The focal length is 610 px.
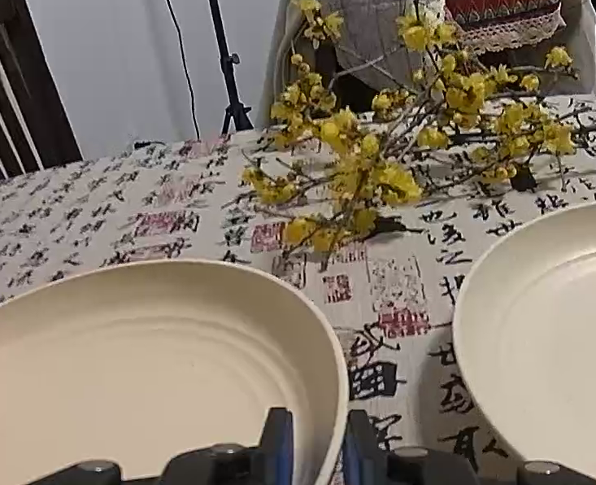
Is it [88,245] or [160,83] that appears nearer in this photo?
[88,245]

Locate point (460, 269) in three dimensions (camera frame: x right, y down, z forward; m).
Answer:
(0.080, 0.013, 0.293)

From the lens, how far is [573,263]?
26.0 cm

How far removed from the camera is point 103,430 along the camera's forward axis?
186 millimetres

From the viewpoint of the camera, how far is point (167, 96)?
5.796ft

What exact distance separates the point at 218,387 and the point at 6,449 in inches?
3.13

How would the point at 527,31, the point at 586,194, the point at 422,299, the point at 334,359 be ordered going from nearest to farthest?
the point at 334,359, the point at 422,299, the point at 586,194, the point at 527,31

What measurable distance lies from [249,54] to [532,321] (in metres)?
1.514

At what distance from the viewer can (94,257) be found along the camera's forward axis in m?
0.375

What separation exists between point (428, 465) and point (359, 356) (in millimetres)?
159

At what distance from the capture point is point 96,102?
52.36 inches

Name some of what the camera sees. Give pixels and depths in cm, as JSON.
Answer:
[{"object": "calligraphy tablecloth", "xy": [396, 321], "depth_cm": 26.7}]

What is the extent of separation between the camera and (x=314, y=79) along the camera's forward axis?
1.542ft

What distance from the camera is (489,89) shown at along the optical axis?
14.41 inches

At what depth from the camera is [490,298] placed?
0.237 meters

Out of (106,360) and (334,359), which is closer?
(334,359)

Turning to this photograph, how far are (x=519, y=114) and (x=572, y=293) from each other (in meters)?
0.141

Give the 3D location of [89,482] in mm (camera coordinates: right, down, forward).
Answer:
(-32, 36, 83)
